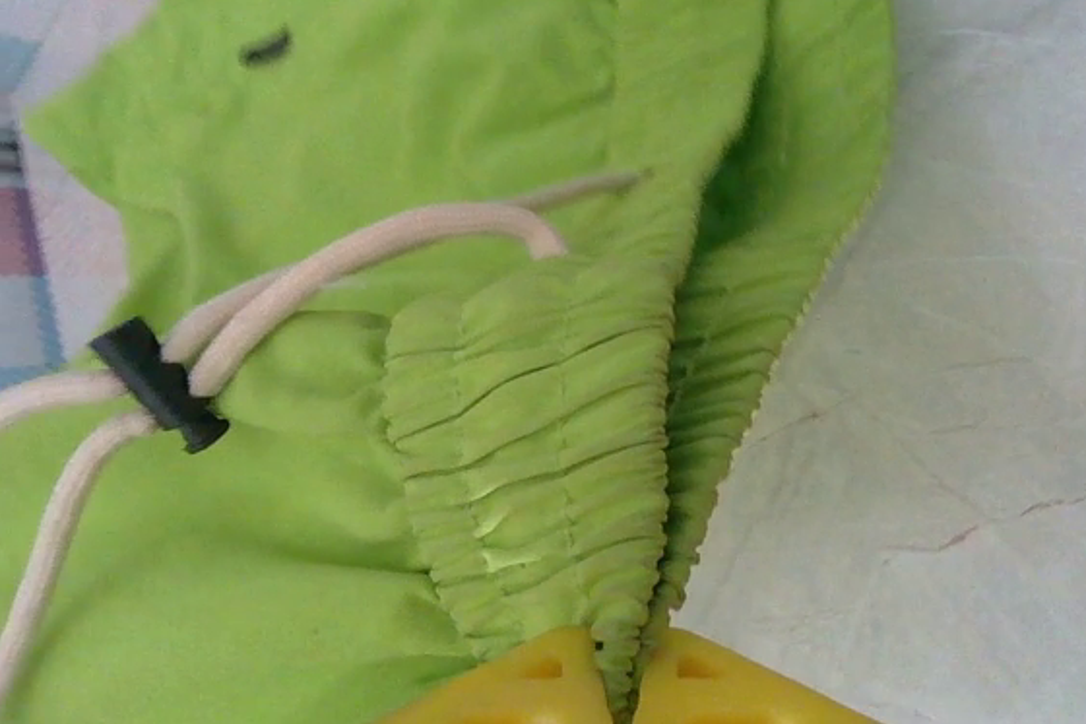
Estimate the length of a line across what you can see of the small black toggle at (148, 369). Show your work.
Actual size ≈ 2.4 cm
Edge pixels: (113, 329), (211, 443)
Size in the image = √((211 - 113)² + (443 - 329)²) = 150 px
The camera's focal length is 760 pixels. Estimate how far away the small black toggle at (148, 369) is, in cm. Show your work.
Depth = focal length × actual size / size in the image = 760 × 2.4 / 150 = 12.2 cm
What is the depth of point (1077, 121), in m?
0.188
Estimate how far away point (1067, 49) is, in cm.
18.8
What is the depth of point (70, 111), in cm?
50.9
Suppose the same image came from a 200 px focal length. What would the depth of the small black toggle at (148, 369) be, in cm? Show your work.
Depth = focal length × actual size / size in the image = 200 × 2.4 / 150 = 3.2 cm
